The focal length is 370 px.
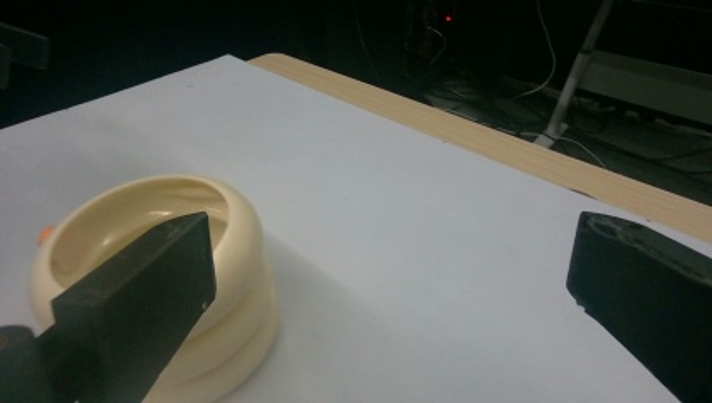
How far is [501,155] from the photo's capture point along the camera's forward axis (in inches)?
16.74

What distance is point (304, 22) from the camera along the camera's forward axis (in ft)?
5.052

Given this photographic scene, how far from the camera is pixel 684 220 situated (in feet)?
1.142

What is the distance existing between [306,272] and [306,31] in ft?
4.972

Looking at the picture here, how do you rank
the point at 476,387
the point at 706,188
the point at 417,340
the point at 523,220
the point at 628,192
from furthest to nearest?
the point at 706,188
the point at 628,192
the point at 523,220
the point at 417,340
the point at 476,387

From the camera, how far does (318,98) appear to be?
0.486m

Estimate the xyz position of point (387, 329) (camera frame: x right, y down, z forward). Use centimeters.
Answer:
(2.1, 8.5, 24.1)

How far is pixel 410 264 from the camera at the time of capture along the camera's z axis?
0.282 meters

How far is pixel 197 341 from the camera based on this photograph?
0.532ft

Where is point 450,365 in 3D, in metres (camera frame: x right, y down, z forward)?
(0.059, 0.101, 0.224)

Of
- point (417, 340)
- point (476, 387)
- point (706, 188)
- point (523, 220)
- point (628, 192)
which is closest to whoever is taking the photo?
point (476, 387)

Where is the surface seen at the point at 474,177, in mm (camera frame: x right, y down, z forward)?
(118, -24, 363)

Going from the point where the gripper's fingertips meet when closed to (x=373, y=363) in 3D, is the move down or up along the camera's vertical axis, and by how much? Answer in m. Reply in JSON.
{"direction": "down", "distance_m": 0.094}

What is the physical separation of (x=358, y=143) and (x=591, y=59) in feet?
4.597

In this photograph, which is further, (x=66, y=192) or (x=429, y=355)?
(x=66, y=192)

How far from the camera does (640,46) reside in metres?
1.342

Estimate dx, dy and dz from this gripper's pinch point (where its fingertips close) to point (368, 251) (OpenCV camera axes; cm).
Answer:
(0.2, 3.3, 17.9)

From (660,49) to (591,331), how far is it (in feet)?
5.172

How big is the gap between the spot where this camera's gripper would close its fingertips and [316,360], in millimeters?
149

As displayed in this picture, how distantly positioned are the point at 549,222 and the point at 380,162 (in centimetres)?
16.8

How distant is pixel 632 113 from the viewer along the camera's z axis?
5.576 ft

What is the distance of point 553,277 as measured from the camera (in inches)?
10.78

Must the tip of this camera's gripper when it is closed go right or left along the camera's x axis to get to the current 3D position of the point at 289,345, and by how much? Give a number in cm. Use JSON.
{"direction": "left", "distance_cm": 5.1}

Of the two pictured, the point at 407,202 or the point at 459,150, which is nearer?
the point at 407,202

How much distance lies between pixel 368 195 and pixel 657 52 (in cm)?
157.1

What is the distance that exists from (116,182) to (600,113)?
205.9 centimetres
